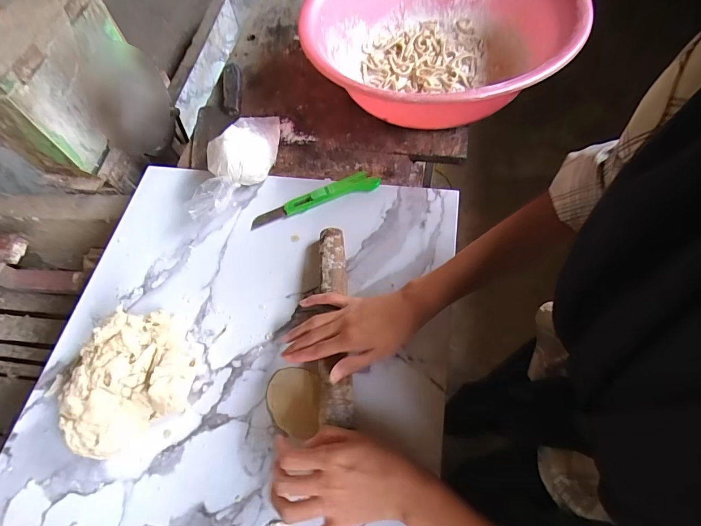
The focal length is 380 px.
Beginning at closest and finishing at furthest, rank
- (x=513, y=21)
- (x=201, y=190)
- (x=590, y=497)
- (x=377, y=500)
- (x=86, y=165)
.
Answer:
(x=377, y=500)
(x=590, y=497)
(x=201, y=190)
(x=513, y=21)
(x=86, y=165)

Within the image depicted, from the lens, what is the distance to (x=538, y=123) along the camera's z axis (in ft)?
5.23

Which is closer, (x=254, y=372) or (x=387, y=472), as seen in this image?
(x=387, y=472)

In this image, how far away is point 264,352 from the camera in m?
0.46

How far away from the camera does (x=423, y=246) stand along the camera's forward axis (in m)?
0.50

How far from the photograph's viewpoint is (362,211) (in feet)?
1.75

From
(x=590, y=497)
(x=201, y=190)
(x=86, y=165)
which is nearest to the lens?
(x=590, y=497)

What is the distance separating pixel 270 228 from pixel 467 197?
1354 mm

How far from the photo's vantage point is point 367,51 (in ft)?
2.30

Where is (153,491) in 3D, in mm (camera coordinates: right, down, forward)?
(-212, 246, 403)

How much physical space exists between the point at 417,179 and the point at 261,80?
35.2 cm

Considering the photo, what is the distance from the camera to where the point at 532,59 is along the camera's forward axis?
0.62 meters

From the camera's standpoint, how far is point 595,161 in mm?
337

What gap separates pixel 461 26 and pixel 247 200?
525mm

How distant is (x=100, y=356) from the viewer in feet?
1.36

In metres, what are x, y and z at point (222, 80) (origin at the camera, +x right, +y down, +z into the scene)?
(-0.232, -0.332, 0.684)

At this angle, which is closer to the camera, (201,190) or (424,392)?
(424,392)

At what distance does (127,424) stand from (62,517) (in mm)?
117

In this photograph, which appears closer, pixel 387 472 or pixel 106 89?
pixel 387 472

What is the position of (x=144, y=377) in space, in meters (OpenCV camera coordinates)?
(-0.224, 0.125, 0.408)

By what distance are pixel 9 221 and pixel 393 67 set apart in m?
0.95

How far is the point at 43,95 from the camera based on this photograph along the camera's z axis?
0.73 m

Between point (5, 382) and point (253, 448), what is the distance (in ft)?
2.74
